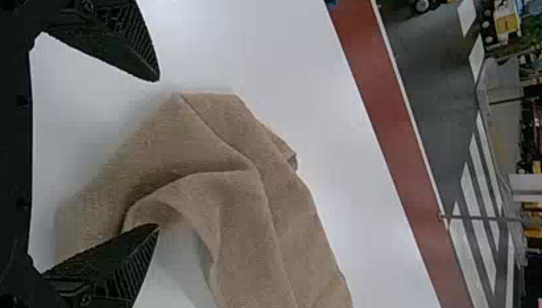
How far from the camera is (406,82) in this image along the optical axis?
2983 millimetres

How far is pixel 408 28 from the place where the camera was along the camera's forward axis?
320.8cm

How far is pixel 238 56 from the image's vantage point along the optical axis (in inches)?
13.23

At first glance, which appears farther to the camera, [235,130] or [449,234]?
[449,234]

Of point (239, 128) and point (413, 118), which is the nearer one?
point (239, 128)

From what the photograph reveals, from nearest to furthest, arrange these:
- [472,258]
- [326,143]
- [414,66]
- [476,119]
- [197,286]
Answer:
[197,286]
[326,143]
[414,66]
[472,258]
[476,119]

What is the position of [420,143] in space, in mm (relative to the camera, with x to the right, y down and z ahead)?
(1596, -114, 3040)

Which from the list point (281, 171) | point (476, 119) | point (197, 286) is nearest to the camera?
point (197, 286)

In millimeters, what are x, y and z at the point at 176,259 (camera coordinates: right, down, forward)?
(-89, 99, 269)

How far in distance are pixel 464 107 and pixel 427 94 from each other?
180.7 cm

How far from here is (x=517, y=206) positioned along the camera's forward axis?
6.49 meters

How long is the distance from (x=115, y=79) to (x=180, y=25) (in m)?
0.09

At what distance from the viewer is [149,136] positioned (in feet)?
0.84

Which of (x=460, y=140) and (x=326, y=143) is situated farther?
(x=460, y=140)

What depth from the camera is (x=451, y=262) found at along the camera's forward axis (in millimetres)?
3340

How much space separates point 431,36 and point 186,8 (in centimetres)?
447.2

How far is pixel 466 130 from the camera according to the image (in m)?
4.58

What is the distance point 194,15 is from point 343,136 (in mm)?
292

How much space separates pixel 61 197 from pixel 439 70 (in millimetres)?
4626

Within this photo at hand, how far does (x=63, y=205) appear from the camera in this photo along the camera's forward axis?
0.21 metres

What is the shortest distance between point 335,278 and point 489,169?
255.76 inches

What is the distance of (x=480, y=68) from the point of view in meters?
6.19

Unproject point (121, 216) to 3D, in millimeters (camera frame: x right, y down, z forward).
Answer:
(-126, 52, 240)
